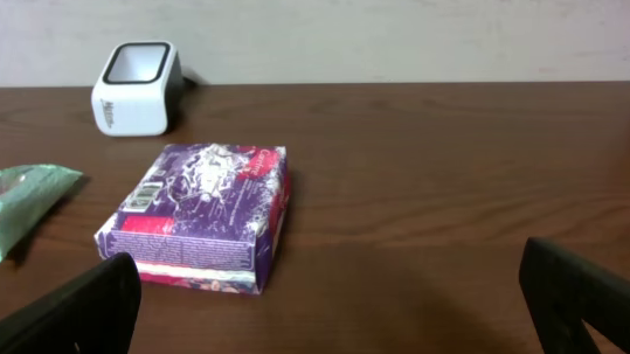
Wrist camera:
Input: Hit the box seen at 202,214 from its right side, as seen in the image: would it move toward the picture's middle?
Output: no
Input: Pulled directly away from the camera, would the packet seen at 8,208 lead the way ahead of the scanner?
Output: no
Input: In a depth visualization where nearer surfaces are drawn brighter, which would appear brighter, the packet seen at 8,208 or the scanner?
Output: the packet
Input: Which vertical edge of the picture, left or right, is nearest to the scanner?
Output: left
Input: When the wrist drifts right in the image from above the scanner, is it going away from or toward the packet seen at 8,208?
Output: away from
